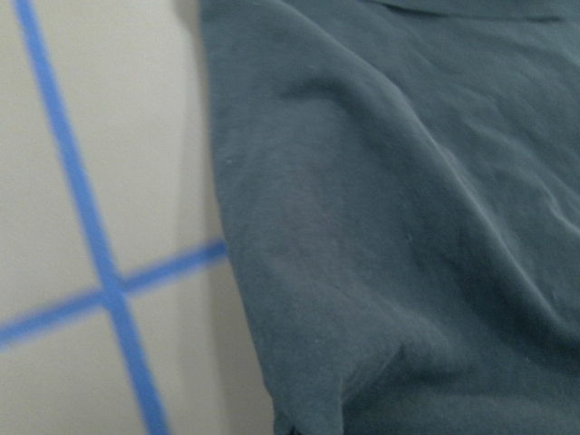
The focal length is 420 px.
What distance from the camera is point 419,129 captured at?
23.9cm

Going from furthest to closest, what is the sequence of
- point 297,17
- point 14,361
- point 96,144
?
point 297,17 > point 96,144 > point 14,361

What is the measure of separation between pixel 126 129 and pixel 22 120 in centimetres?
5.6

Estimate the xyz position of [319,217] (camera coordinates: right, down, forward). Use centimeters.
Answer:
(1.5, -0.1, 21.3)

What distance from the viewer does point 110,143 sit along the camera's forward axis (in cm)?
23.4

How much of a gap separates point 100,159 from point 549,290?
0.249 metres

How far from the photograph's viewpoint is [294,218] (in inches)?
8.24

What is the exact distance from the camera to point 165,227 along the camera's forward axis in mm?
220

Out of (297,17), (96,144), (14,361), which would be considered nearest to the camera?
(14,361)

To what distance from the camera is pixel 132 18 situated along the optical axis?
261 millimetres

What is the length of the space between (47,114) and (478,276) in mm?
249

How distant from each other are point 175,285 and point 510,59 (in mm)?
262

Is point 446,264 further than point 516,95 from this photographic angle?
No

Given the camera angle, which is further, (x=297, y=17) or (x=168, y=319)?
(x=297, y=17)

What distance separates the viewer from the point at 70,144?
231mm

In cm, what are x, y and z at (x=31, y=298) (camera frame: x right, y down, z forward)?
(-12.4, 3.8, 20.2)

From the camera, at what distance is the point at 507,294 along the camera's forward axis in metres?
0.212

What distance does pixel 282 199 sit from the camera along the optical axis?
21.2 centimetres

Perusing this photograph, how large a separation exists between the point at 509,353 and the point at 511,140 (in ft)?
0.424

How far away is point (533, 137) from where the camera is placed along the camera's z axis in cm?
26.2

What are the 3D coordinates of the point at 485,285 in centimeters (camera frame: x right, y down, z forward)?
(9.9, 3.4, 21.4)

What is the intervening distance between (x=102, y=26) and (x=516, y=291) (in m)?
0.280

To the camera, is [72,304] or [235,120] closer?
[72,304]
